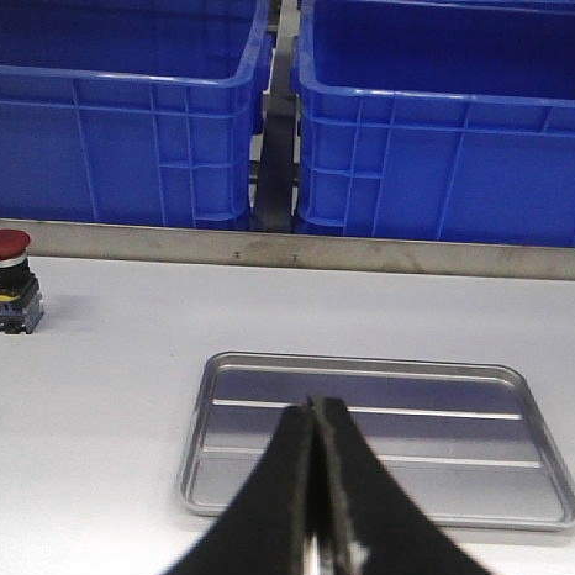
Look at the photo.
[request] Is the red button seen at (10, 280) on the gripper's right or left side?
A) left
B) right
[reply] A
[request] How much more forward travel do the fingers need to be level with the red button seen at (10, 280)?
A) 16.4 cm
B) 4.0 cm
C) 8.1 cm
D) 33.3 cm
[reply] D
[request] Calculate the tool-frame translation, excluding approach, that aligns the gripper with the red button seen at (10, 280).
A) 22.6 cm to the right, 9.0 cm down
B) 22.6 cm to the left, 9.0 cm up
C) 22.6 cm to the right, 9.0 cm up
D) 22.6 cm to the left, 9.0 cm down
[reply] D
